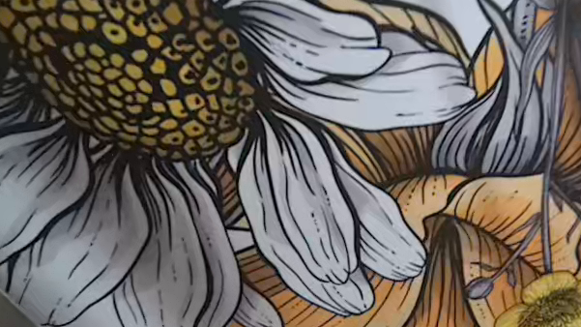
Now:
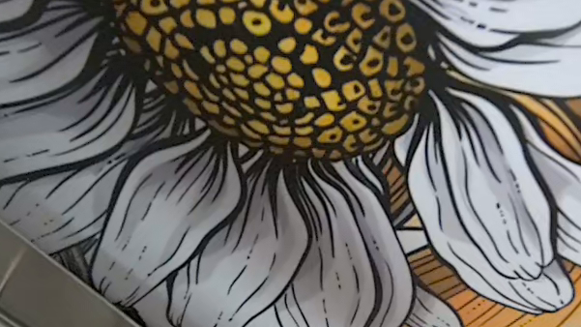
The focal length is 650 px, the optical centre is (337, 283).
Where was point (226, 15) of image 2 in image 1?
[88, 23]
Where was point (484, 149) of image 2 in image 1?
[301, 165]
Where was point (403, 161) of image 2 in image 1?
[235, 167]
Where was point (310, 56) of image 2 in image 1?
[159, 68]
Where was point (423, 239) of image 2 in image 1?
[250, 239]
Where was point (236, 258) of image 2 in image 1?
[79, 244]
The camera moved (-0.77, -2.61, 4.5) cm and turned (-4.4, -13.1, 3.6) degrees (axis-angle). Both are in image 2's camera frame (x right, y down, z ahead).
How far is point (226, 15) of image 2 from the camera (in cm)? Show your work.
Match in image 1: (88, 23)
Lens distortion: small, but non-square pixels can throw off triangulation
Estimated depth: about 19.8 cm
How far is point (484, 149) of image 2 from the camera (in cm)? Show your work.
Match in image 1: (301, 165)
Lens distortion: small, but non-square pixels can throw off triangulation
Estimated depth: about 23.2 cm
